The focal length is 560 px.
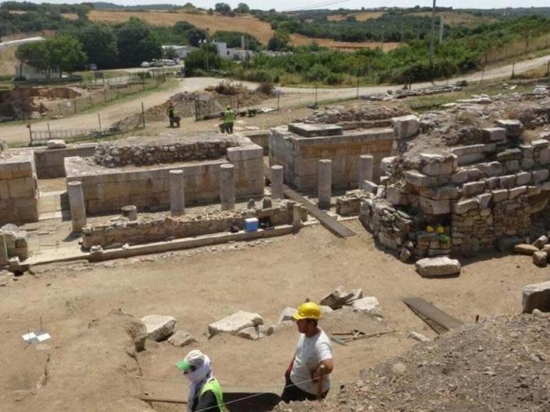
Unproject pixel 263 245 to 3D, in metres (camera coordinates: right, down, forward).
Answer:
(-0.29, 0.96, 13.50)

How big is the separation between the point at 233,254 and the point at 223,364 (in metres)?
5.16

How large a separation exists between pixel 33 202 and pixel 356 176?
982 cm

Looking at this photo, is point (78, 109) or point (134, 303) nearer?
point (134, 303)

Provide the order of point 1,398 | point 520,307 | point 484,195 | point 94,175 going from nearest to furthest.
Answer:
1. point 1,398
2. point 520,307
3. point 484,195
4. point 94,175

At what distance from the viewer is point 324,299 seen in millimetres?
10082

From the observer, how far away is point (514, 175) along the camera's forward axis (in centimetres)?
1209

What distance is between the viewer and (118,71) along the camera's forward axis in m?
61.2

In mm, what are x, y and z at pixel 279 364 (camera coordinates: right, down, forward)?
(63, 2236, 7832)

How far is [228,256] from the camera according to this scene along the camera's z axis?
12902mm

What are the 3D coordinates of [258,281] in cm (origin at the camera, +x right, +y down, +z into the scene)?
(-35, 156, 1148)

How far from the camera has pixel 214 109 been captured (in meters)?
32.6

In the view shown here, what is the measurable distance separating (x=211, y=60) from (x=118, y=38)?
67.4 ft

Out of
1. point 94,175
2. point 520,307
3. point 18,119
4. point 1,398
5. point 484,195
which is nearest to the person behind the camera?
point 1,398

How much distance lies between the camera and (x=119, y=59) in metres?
68.0

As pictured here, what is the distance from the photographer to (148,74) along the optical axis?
164ft

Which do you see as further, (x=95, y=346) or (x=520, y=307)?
(x=520, y=307)

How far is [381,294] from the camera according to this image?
34.8 ft

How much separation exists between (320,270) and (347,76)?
33.8m

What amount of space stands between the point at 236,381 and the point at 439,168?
6.65 m

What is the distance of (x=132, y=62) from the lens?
224 feet

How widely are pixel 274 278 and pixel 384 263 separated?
241 centimetres

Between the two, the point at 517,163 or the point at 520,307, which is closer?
the point at 520,307
